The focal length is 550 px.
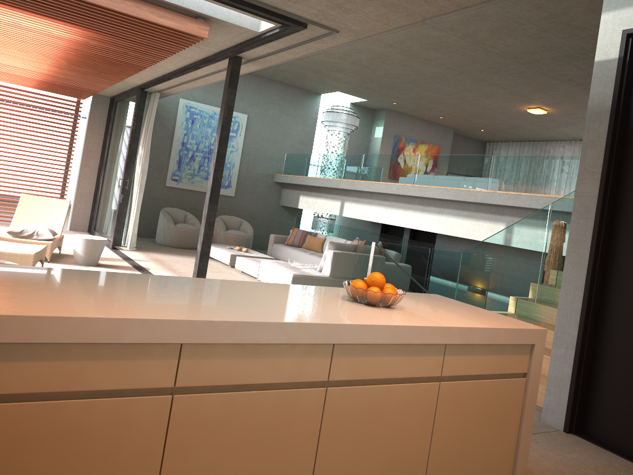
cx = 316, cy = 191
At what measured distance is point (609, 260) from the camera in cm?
402

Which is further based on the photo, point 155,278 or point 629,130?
point 629,130

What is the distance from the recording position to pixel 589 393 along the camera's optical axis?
400 cm

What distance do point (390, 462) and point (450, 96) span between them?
1115 cm

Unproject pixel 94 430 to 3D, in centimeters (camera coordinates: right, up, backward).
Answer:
(-68, -73, -167)

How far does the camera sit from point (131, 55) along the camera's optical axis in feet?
21.4

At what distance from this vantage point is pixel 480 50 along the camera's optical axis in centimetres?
904

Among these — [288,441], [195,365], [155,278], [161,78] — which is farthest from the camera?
[161,78]

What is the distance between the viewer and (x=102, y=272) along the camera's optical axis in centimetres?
238

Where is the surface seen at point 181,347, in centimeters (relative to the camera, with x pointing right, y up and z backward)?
(-45, -52, -181)

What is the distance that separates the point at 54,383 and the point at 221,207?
1185cm

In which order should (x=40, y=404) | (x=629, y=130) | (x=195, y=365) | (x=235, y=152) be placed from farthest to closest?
(x=235, y=152) → (x=629, y=130) → (x=195, y=365) → (x=40, y=404)

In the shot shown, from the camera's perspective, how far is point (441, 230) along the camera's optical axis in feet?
30.3

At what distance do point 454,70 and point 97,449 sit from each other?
32.3ft

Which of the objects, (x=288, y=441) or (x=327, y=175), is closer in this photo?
(x=288, y=441)

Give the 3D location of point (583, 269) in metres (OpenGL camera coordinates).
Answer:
(1.97, -0.58, -4.03)

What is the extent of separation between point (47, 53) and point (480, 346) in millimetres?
6872

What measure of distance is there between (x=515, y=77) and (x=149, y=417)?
32.4ft

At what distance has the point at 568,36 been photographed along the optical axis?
782 centimetres

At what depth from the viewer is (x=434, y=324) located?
7.92 ft

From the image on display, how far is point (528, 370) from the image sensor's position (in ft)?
9.08

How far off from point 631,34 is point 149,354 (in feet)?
13.1

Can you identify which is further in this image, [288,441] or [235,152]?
[235,152]
